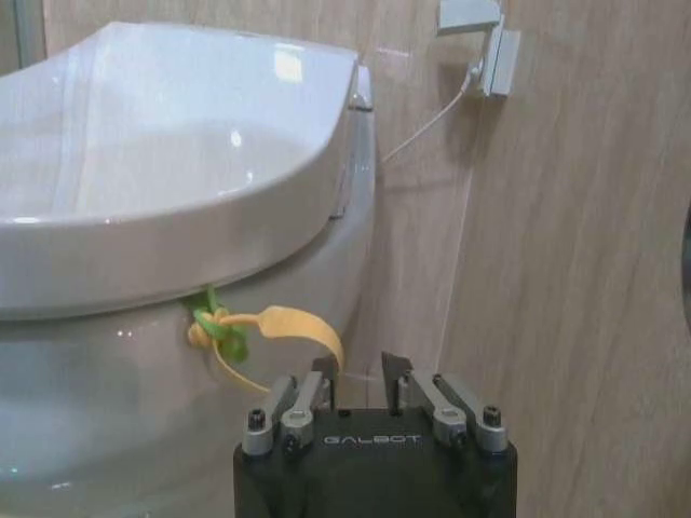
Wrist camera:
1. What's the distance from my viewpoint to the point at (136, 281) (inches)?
~7.4 inches
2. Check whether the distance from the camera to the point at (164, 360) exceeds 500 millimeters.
no
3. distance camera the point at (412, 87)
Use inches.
~28.9 inches
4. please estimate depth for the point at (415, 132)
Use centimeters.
~74.9 centimeters
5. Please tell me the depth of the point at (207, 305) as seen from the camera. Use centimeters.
~21.6 centimeters
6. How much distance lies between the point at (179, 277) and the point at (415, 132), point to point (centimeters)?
~63.6 centimeters
